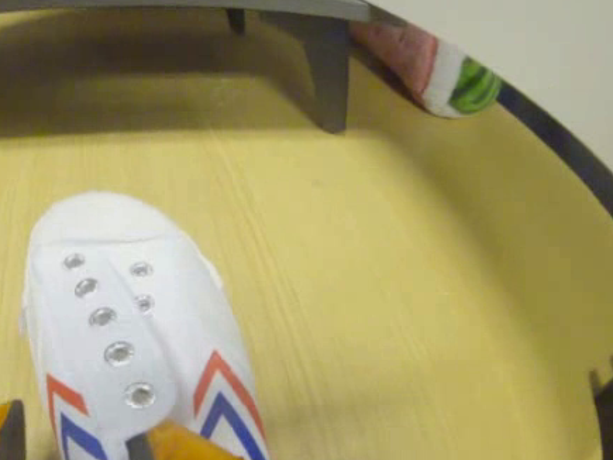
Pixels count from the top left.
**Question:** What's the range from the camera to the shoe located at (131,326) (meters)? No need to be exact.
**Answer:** 0.14 m

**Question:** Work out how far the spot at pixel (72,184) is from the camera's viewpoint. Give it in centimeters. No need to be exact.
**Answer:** 25 cm

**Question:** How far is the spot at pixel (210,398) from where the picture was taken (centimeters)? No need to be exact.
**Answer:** 14 cm

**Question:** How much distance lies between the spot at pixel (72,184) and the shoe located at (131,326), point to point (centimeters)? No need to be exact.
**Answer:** 16 cm

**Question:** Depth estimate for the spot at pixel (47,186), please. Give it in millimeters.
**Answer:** 245 mm

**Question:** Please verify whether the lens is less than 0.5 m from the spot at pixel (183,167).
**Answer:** Yes

